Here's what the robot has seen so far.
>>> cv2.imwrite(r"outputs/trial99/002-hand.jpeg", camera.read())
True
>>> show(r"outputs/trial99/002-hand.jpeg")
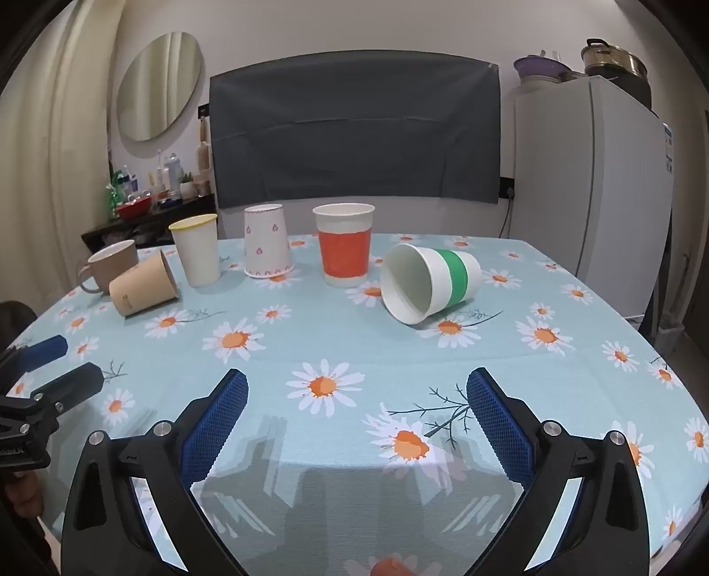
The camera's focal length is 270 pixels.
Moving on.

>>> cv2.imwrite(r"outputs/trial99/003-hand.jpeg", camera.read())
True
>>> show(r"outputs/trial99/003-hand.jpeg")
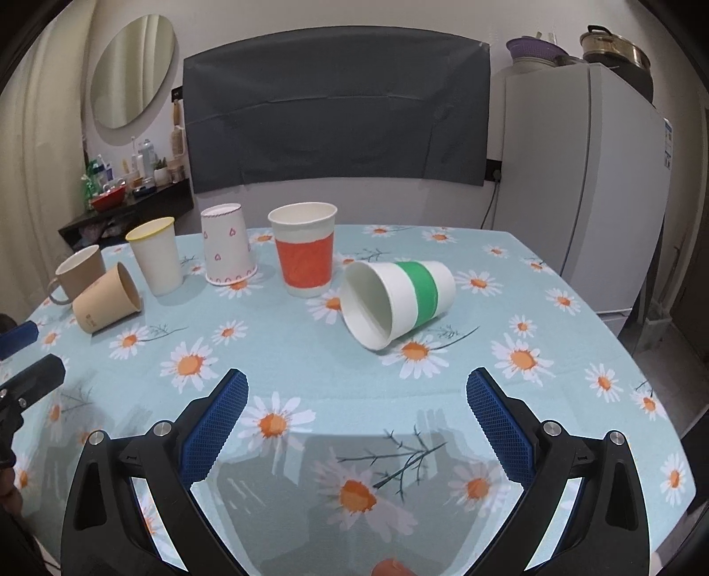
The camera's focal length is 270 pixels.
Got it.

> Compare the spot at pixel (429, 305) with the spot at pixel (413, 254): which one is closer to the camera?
The spot at pixel (429, 305).
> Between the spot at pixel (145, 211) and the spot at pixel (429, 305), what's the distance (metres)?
About 0.931 m.
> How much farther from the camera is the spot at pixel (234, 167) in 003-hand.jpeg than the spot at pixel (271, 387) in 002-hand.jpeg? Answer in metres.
0.703 m.
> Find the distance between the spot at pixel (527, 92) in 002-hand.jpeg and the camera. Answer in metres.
About 0.631 m.
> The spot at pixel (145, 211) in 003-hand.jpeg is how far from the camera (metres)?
About 0.683 m.
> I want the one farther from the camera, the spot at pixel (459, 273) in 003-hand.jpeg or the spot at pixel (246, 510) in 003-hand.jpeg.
The spot at pixel (459, 273) in 003-hand.jpeg.
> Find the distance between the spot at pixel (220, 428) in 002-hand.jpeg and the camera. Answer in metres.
About 0.077 m.
